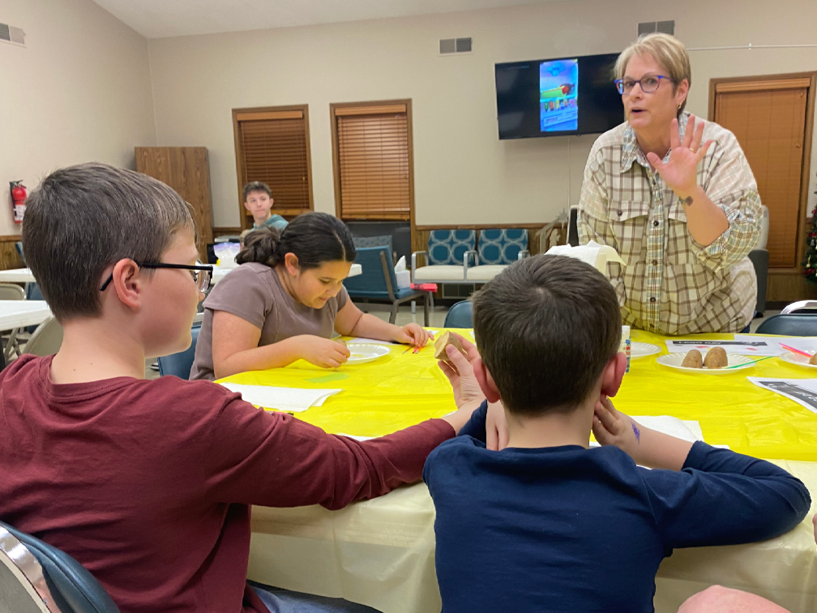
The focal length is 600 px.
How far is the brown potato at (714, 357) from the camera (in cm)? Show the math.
Edges: (703, 360), (728, 360)
True size ≈ 6.0 cm
Apparent size = 728 − 703 = 25 px
Depth = focal length × true size / apparent size = 600 × 6.0 / 25 = 144.0 cm
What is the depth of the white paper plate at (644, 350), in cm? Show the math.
Edges: (630, 349), (661, 349)
True size ≈ 8.6 cm
Apparent size = 661 − 630 = 31 px
Depth = focal length × true size / apparent size = 600 × 8.6 / 31 = 166.5 cm
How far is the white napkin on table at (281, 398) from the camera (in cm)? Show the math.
Edges: (219, 384), (341, 391)
True size ≈ 27.9 cm
Apparent size = √((341 − 219)² + (391 − 384)²) = 122 px
Depth = focal length × true size / apparent size = 600 × 27.9 / 122 = 137.2 cm
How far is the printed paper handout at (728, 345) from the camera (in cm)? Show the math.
Edges: (665, 341), (779, 346)
True size ≈ 32.6 cm
Apparent size = √((779 − 665)² + (346 − 341)²) = 114 px
Depth = focal length × true size / apparent size = 600 × 32.6 / 114 = 171.6 cm
